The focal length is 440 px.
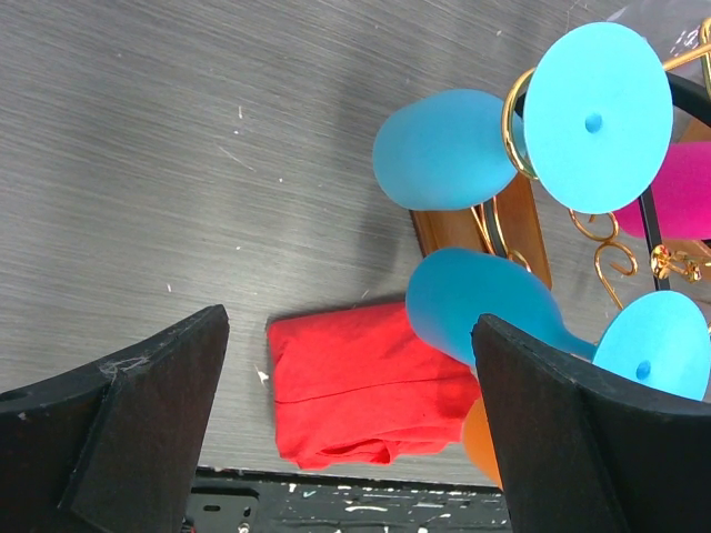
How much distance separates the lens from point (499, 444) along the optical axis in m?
0.122

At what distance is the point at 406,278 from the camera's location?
44.8 cm

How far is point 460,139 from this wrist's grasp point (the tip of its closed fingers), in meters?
0.143

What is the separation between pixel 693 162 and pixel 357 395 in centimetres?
32.7

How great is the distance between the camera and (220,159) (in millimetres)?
378

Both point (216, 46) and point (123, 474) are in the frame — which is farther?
point (216, 46)

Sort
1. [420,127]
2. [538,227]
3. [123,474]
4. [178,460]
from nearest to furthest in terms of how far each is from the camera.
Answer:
[123,474] < [178,460] < [420,127] < [538,227]

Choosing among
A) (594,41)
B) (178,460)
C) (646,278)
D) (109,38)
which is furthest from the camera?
(646,278)

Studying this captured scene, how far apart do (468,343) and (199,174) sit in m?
0.264

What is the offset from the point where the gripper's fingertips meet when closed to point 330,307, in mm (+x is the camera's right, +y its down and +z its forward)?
(-22, 21, 280)

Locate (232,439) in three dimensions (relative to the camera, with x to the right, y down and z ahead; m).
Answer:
(-0.120, 0.168, 0.423)

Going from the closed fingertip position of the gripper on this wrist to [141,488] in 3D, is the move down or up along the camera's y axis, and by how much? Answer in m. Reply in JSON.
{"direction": "down", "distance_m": 0.029}

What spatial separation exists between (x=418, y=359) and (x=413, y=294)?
10.8 centimetres

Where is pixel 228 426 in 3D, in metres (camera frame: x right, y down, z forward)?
(-0.124, 0.154, 0.420)

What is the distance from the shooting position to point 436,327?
299 millimetres

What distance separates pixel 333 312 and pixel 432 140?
8.26 inches

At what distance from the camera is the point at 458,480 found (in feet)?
1.676

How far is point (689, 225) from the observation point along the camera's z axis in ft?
1.090

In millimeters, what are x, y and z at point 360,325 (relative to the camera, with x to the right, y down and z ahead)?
(5, 54, 405)

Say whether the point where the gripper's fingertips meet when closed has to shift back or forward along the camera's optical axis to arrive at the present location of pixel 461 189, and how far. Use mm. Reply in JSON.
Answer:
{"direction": "forward", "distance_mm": 108}

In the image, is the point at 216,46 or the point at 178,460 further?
the point at 216,46

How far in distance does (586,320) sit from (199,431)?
52.1cm

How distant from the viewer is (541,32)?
1.468 feet

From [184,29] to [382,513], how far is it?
0.522m

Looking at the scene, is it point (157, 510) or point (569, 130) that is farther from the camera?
point (569, 130)

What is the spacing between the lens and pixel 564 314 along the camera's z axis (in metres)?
0.517

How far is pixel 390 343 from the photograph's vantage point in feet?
1.325
